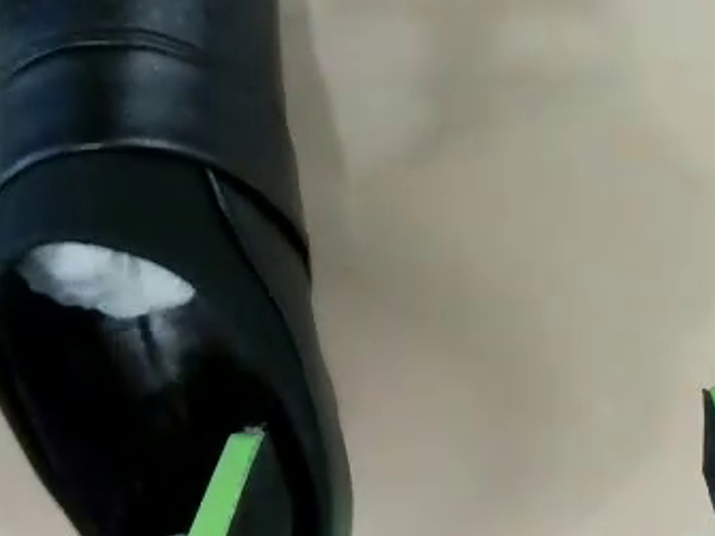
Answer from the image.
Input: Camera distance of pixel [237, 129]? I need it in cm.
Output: about 14.4 cm
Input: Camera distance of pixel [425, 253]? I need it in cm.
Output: about 22.7 cm
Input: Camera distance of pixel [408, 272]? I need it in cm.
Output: about 22.9 cm
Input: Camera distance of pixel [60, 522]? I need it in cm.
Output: about 25.7 cm
